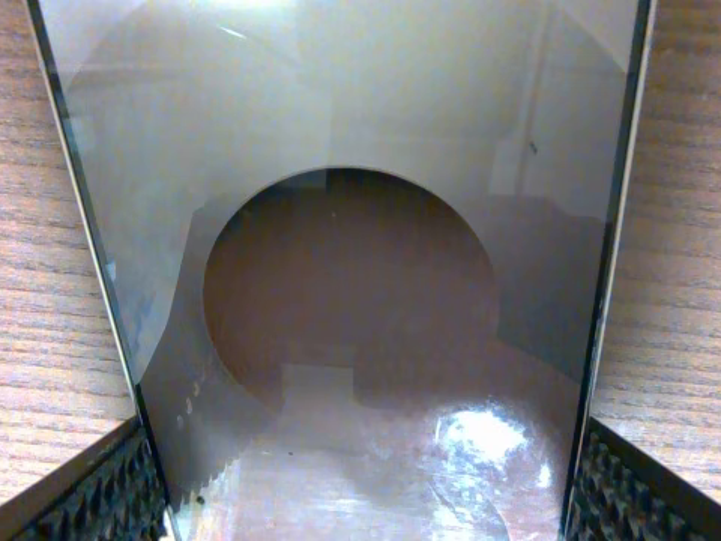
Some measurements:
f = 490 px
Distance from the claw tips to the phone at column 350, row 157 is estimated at 0.057 m.
